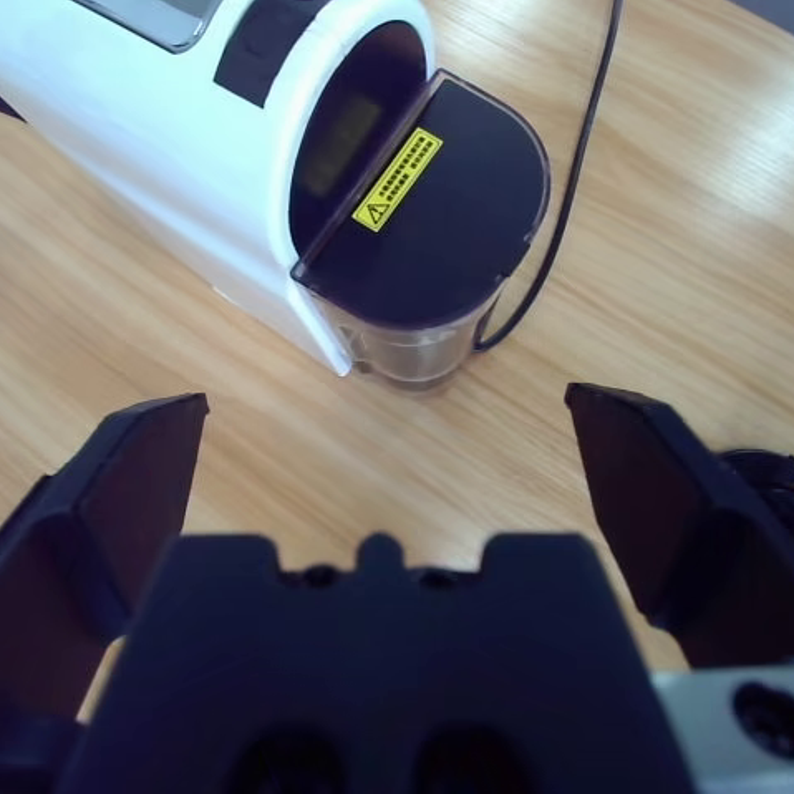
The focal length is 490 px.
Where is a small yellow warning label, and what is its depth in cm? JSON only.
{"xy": [421, 146], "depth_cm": 19.6}
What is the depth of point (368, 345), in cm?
24.3
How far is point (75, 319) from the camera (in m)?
0.385
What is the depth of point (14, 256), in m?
0.398
